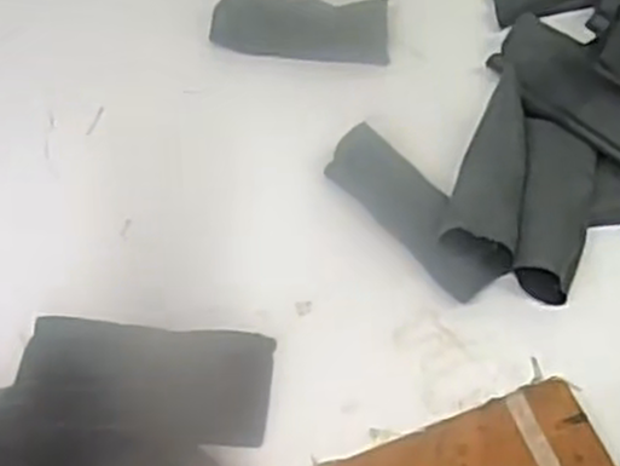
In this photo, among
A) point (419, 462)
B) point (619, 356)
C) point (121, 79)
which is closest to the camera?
point (419, 462)

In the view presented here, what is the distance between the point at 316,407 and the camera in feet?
1.398

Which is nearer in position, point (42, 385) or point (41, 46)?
point (42, 385)

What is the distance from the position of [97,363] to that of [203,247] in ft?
0.284

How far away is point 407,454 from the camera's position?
0.404 metres

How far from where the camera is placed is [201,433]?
41.1cm

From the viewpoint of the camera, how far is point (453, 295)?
454 millimetres

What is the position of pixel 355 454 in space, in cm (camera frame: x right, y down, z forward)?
(2.0, 9.6, 40.6)

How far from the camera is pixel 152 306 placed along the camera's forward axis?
0.462 metres

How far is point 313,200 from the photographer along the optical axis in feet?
1.616

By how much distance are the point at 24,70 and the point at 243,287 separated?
0.200 metres

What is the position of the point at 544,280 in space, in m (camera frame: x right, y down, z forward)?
(0.111, 0.022, 0.440)

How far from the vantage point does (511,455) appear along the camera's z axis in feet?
1.323

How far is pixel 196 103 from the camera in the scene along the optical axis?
0.531 m

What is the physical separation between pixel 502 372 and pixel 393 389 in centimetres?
5.3

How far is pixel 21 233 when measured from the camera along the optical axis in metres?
0.484

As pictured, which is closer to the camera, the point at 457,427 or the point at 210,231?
the point at 457,427

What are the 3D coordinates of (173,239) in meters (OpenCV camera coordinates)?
(-0.071, 0.003, 0.485)

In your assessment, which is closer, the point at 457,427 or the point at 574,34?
the point at 457,427

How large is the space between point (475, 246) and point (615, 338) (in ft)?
0.271

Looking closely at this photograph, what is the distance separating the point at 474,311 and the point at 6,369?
222 millimetres

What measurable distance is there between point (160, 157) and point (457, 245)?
172 mm

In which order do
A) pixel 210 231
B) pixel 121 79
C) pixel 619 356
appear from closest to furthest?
pixel 619 356 < pixel 210 231 < pixel 121 79
